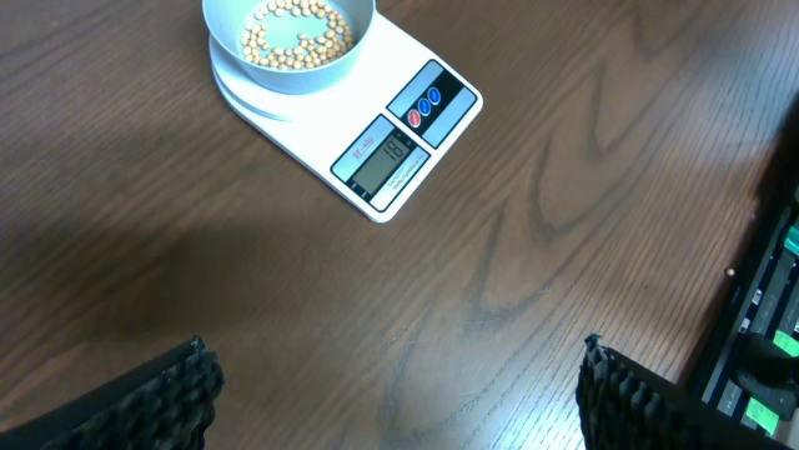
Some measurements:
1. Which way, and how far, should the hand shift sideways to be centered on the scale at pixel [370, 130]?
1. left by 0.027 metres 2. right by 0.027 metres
1
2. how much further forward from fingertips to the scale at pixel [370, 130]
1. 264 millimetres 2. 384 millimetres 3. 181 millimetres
1
